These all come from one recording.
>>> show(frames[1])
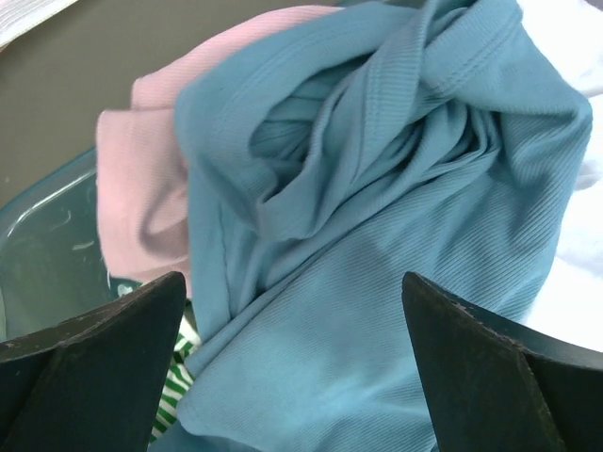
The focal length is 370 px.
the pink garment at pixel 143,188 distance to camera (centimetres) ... 18.9
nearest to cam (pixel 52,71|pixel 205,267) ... pixel 205,267
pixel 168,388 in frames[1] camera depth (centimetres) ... 25.5
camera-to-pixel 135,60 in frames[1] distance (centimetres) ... 27.0
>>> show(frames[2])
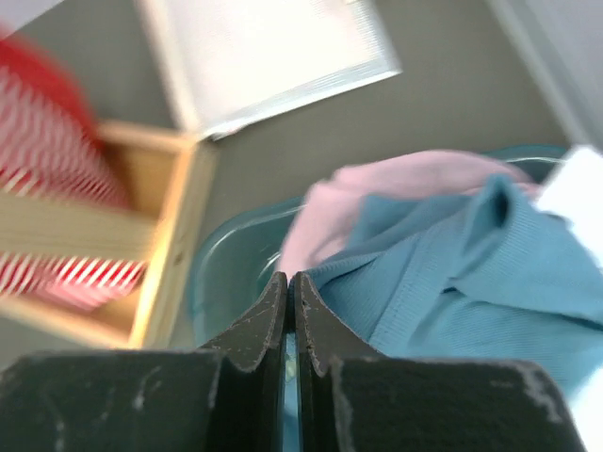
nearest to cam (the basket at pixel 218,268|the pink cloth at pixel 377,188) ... pink cloth
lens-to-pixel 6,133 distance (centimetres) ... 27.1
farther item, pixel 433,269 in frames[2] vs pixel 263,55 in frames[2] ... pixel 263,55 in frames[2]
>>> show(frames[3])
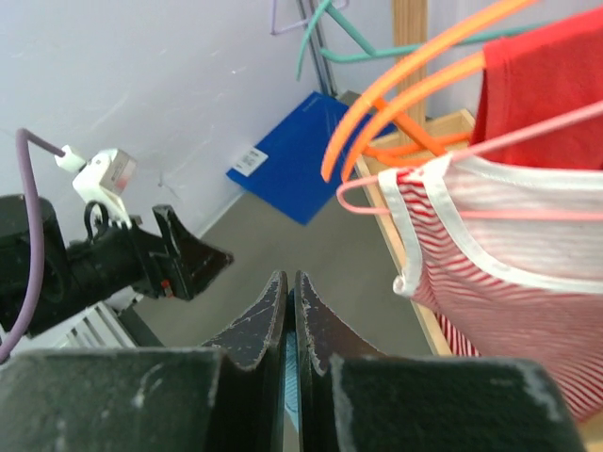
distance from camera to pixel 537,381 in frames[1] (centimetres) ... 6.5
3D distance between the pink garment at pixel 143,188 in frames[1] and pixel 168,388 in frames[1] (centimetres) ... 14.7
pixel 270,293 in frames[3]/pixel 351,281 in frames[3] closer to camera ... pixel 270,293 in frames[3]
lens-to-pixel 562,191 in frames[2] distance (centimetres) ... 26.1
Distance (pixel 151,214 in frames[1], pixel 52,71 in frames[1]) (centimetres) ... 16.9
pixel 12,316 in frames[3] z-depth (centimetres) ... 29.9
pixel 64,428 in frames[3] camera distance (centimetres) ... 3.0
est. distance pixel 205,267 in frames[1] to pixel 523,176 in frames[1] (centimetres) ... 16.3
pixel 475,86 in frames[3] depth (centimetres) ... 66.9
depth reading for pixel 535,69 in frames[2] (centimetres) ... 36.3
